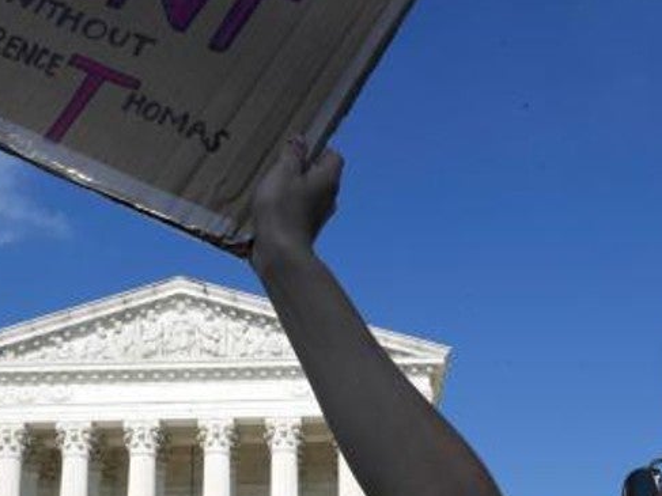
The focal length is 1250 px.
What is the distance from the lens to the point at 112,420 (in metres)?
52.4

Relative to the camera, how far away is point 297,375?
5354 centimetres

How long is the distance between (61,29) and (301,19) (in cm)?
42

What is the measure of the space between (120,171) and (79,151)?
82mm

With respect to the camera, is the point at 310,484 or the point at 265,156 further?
the point at 310,484

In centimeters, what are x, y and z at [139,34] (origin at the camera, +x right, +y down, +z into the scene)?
(-33, -37, 220)

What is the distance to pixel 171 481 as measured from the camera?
57.4m

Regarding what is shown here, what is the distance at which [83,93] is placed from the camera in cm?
217

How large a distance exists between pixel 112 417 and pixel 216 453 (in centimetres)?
466

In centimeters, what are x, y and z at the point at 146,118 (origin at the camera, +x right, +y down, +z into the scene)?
(-31, -22, 213)

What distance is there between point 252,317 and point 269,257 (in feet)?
171

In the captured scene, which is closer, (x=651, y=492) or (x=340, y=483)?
(x=651, y=492)

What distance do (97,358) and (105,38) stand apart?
5199 centimetres

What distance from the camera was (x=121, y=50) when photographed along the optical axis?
2.20 metres

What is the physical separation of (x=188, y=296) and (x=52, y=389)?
685cm

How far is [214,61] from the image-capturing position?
7.11 ft

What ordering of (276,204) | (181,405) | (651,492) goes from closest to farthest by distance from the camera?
(651,492) < (276,204) < (181,405)

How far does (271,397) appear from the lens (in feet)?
171

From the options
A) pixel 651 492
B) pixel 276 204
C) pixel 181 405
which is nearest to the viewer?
pixel 651 492

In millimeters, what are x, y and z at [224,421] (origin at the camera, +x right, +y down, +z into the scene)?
(-4392, 7235, 51933)

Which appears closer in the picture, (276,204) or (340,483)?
(276,204)

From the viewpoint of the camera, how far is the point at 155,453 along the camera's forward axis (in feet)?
172

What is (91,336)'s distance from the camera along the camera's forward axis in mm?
53784
